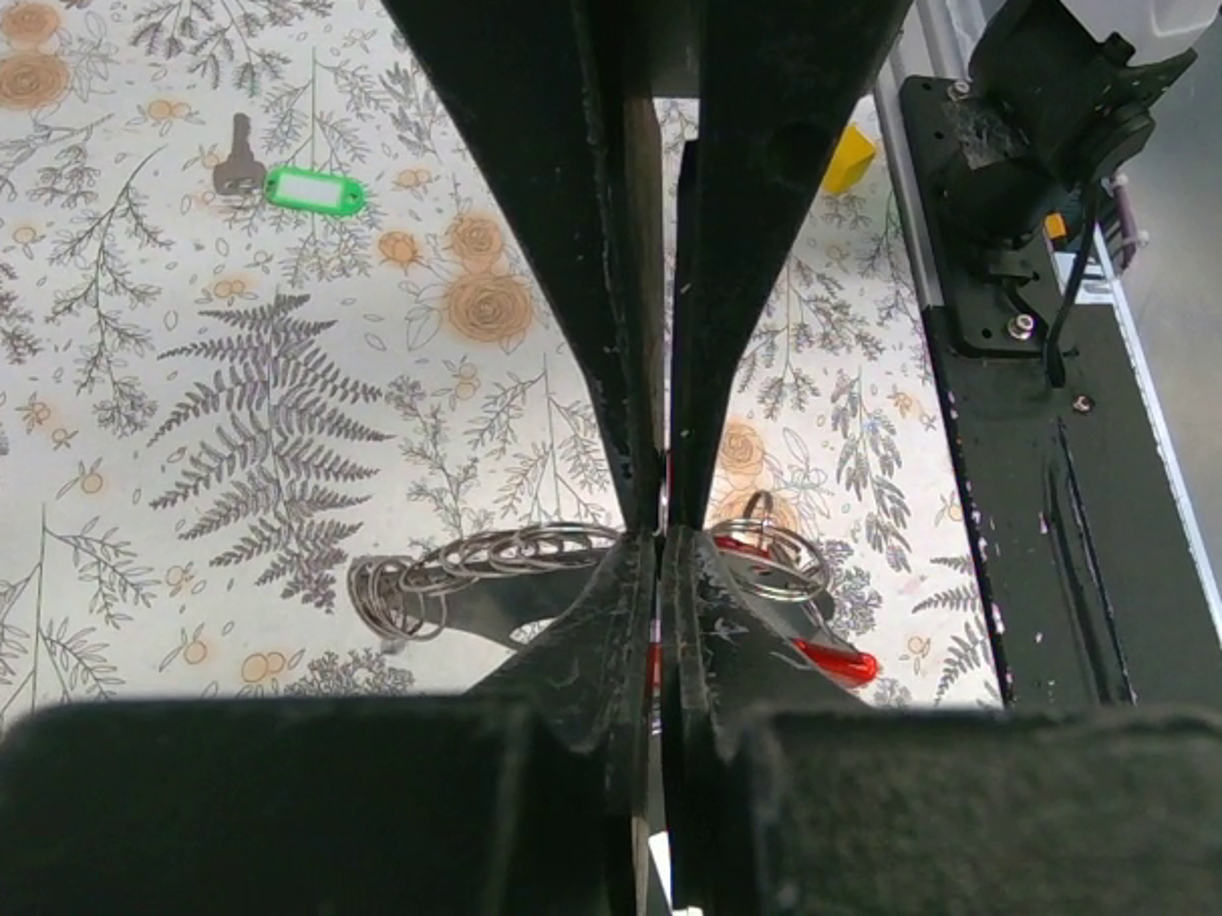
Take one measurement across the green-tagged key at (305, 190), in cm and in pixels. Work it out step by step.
Physical size ≈ 5.1 cm
Edge pixels: (264, 183), (365, 201)
Size in the image = √((365 − 264)² + (201 − 183)²) = 103 px
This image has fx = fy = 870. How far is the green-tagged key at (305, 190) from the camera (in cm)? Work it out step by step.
Depth = focal length × physical size / size in the image = 870 × 5.1 / 103 = 43.1 cm
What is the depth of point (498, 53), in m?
0.09
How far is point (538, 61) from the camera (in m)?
0.09
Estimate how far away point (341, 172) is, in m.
0.45
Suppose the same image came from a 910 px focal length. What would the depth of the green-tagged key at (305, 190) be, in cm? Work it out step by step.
Depth = focal length × physical size / size in the image = 910 × 5.1 / 103 = 45.1 cm
